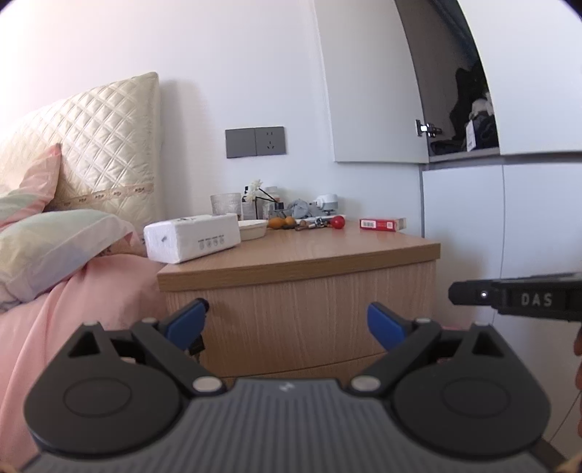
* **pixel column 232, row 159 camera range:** 733 millimetres
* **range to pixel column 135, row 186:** 567 millimetres
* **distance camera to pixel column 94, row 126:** 518 millimetres
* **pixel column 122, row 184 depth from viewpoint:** 554 millimetres
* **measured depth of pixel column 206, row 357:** 341 millimetres
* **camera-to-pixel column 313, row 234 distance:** 529 millimetres
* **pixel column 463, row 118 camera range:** 744 millimetres
